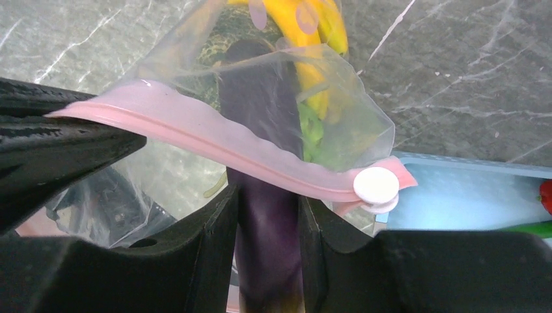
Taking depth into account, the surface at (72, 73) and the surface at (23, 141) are 44.2 centimeters apart.
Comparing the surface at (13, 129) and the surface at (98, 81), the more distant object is the surface at (98, 81).
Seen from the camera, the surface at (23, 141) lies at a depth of 6.1 centimeters.
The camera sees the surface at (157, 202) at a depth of 41.9 centimeters.
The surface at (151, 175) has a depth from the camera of 41.2 centimeters.
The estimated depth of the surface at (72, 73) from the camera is 40.7 centimeters.
